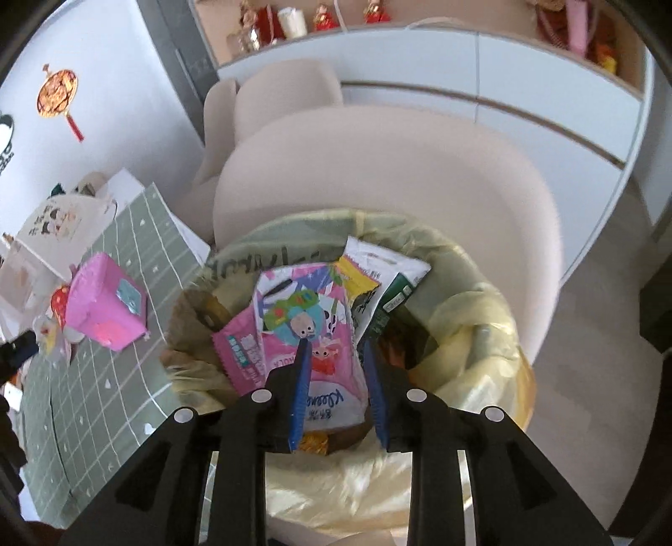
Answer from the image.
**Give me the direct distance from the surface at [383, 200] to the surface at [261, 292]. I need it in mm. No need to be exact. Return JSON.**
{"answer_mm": 125}

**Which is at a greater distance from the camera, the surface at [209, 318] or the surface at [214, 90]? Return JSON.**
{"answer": "surface at [214, 90]"}

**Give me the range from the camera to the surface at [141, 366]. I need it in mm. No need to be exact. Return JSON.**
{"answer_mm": 214}

